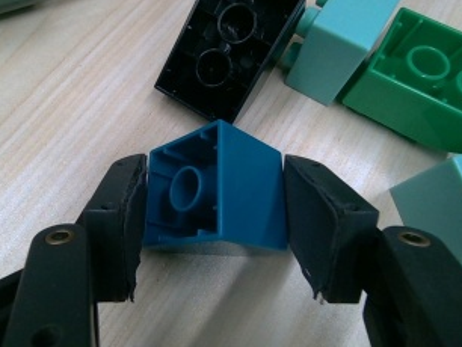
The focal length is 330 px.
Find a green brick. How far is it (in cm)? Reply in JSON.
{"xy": [441, 82], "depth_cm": 11.1}
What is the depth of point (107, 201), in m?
0.072
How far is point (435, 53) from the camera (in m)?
0.107
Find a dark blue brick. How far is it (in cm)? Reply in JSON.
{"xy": [230, 184], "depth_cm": 7.4}
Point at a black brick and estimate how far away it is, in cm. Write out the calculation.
Position in the image: (230, 46)
Endpoints: (186, 22), (266, 62)
Size in pixels = √((266 − 186)² + (62 − 22)²) = 89 px
Actual size ≈ 3.0 cm
Distance from the camera = focal length × actual size / size in pixels = 330 × 3.0 / 89 = 11.1 cm
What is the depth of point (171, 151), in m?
0.090
